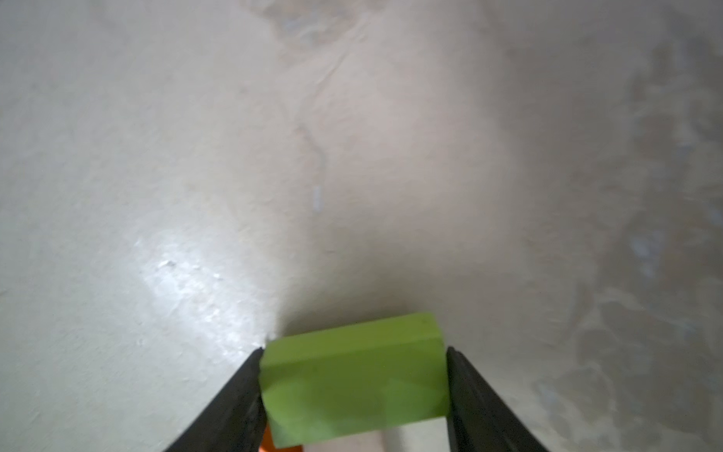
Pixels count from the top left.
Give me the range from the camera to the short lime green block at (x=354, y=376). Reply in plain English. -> The depth is 8.2 centimetres.
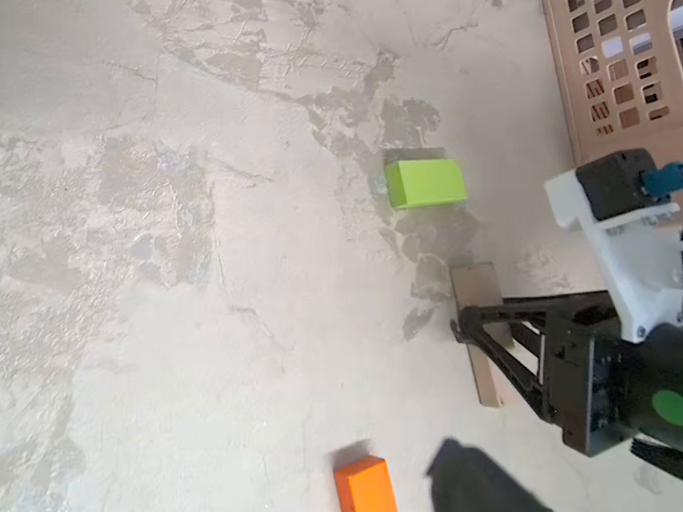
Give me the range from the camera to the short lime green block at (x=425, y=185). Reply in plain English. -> The depth is 40.1 centimetres.
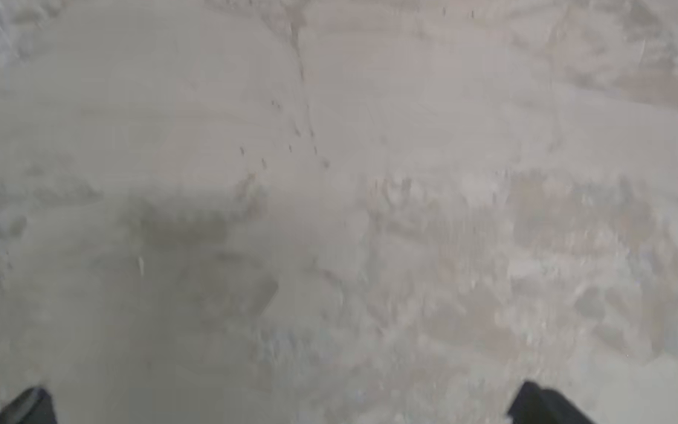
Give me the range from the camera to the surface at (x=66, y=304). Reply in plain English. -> The depth is 21.2 centimetres.
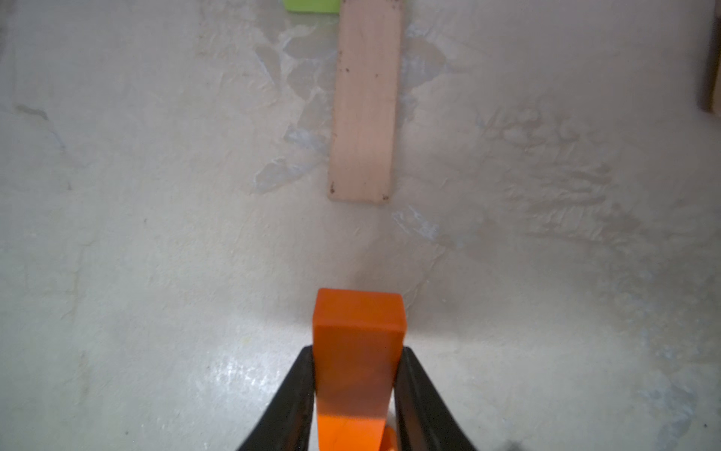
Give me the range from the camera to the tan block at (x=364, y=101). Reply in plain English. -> The depth is 11.8 centimetres.
